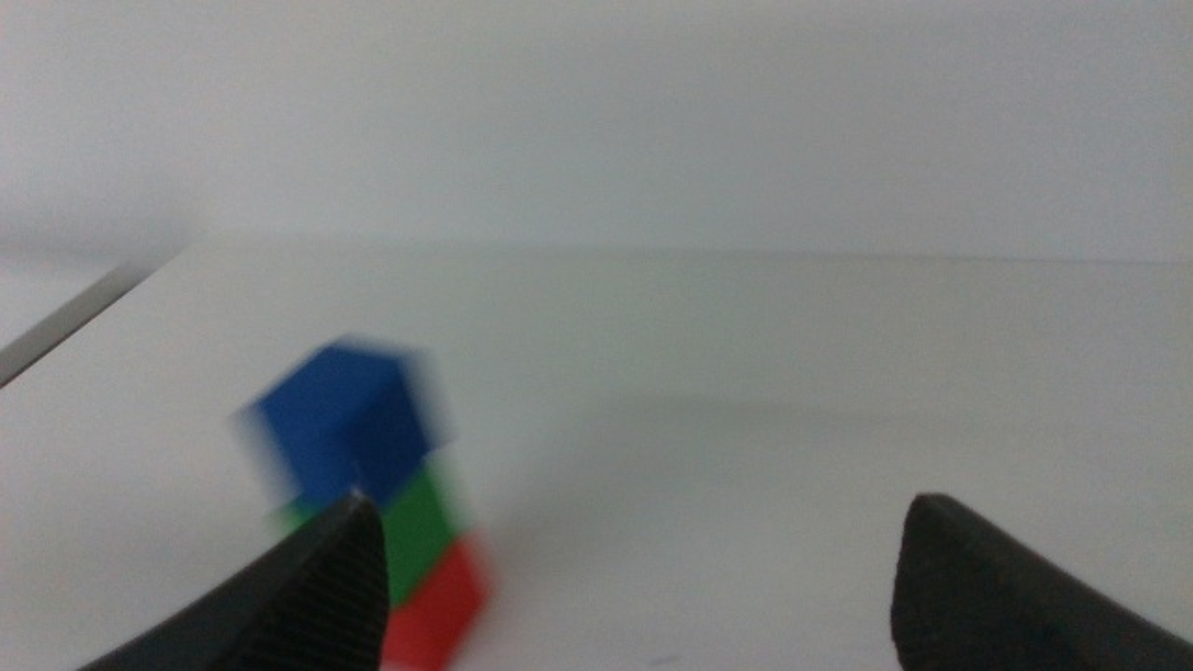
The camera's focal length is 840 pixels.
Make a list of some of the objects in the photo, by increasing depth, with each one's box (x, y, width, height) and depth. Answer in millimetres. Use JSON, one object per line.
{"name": "blue cube", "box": [255, 343, 176, 164], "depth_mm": 325}
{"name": "green cube", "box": [281, 464, 176, 144], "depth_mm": 376}
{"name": "red cube", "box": [382, 537, 106, 134], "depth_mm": 388}

